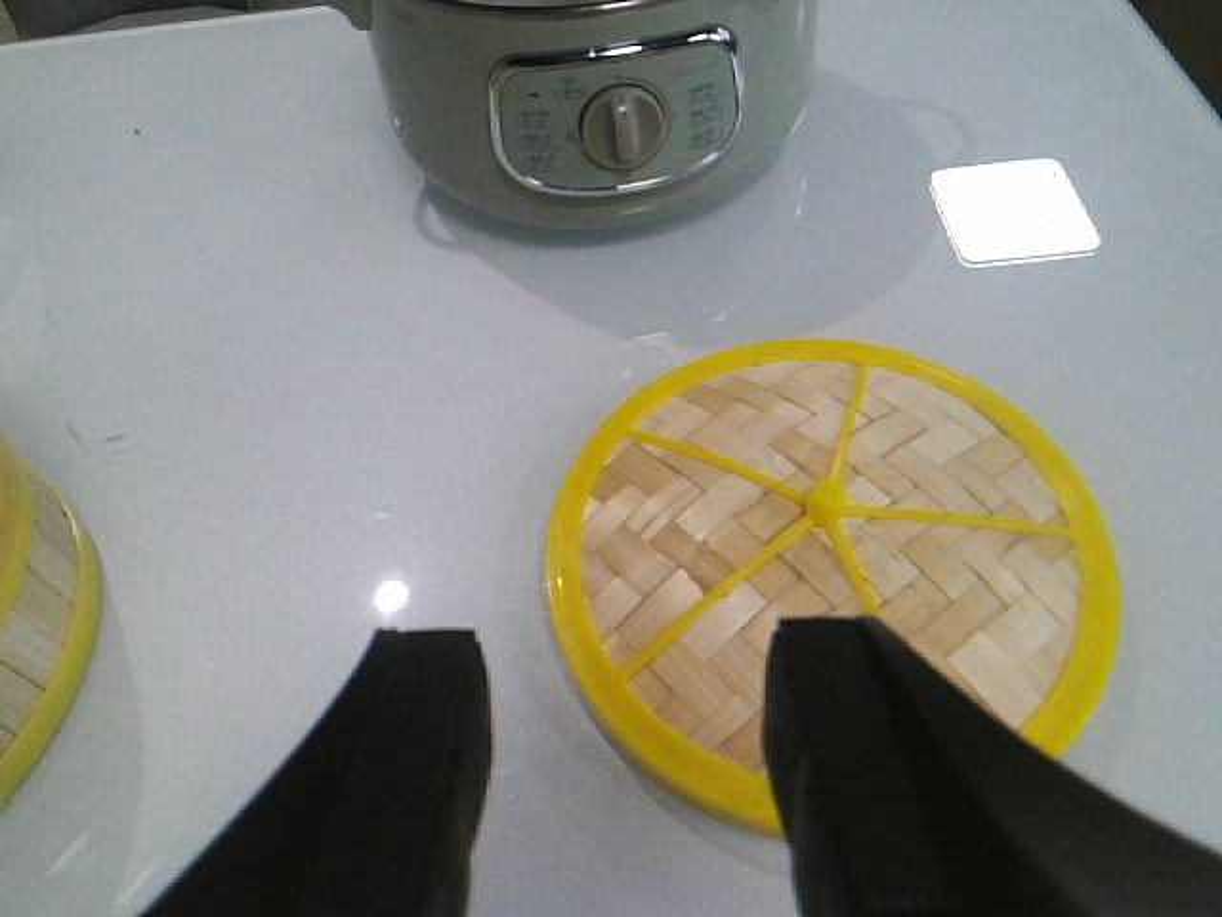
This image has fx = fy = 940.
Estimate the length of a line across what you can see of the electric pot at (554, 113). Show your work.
Real span ≈ 21.8 cm
Edge pixels: (392, 114), (799, 114)
Span in the image = 799 − 392 = 407 px
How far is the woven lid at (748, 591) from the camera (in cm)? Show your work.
Real span ≈ 21.9 cm
Edge pixels: (563, 644), (1090, 495)
Span in the image = √((1090 − 563)² + (644 − 495)²) = 548 px
Depth = focal length × real span / span in the image = 940 × 21.9 / 548 = 37.6 cm
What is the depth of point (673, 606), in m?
0.354
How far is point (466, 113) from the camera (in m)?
0.457
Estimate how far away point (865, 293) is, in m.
0.489
